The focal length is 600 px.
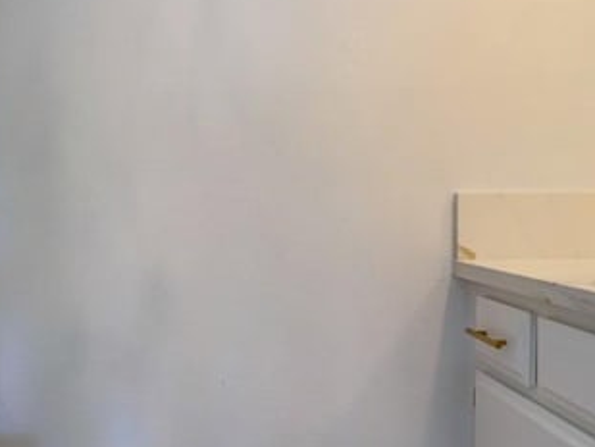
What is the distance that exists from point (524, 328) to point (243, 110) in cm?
67

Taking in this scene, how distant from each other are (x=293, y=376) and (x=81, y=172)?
631 millimetres

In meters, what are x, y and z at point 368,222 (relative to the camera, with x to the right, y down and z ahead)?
(0.14, 0.00, 1.33)

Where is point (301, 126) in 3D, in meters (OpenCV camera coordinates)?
(0.00, -0.21, 1.30)

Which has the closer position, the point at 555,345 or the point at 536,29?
the point at 555,345

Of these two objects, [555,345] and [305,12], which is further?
[305,12]

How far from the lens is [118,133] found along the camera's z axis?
4.06 feet

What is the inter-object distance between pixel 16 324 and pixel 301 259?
0.63 m

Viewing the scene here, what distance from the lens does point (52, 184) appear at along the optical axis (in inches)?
47.9

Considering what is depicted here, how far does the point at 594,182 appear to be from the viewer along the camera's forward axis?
1.41m

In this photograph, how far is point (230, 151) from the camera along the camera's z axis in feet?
4.20

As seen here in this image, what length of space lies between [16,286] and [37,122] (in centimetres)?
35

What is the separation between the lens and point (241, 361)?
4.25 feet

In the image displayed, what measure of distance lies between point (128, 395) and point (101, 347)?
12cm

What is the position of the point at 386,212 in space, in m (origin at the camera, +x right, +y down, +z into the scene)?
(0.18, -0.02, 1.34)

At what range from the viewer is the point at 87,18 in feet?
4.01

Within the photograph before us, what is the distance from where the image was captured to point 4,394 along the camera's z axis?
1214 mm

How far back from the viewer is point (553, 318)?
104 cm

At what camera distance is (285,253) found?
1305 millimetres

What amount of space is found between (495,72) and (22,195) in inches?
40.8

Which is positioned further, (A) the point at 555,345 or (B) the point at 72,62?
(B) the point at 72,62
